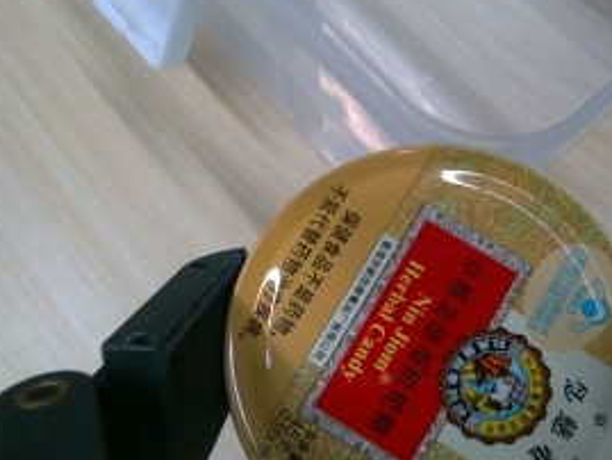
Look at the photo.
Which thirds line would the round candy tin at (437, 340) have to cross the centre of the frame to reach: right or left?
left
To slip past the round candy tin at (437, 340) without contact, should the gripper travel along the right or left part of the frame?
left
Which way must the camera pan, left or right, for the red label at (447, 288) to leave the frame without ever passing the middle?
left
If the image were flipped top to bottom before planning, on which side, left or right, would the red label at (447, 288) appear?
right
